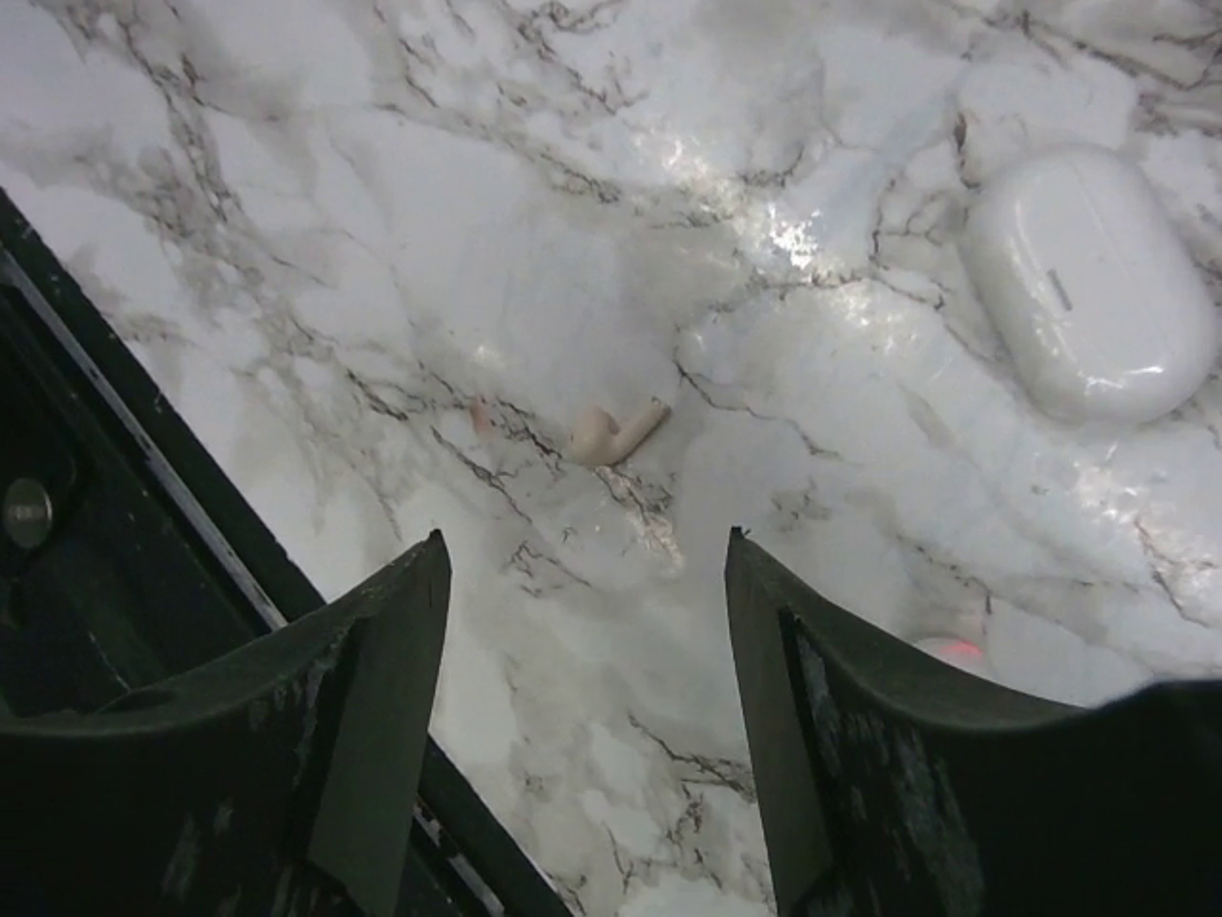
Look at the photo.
> What's the real length of the charging case, longest dimension?
6.5cm
> Estimate depth: the charging case.
16.5cm
